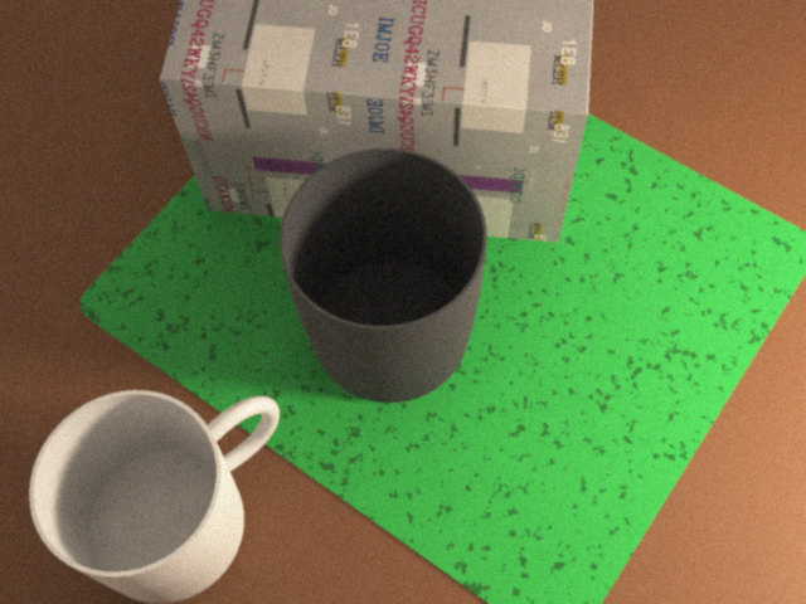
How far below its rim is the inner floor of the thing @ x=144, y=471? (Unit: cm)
8.8

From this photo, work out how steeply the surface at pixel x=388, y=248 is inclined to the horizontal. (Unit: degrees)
85

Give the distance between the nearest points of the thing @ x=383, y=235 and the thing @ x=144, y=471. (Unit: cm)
4.1

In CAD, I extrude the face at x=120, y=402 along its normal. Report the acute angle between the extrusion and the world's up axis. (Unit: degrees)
87

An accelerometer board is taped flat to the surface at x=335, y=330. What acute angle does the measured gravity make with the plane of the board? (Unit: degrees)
1

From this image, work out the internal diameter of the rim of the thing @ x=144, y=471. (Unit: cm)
9.5

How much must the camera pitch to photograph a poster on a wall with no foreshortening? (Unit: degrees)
64

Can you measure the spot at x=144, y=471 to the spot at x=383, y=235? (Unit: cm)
21.0

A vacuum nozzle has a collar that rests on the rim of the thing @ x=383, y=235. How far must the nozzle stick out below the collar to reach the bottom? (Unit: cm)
12.3

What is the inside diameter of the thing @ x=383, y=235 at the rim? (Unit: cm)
11.0

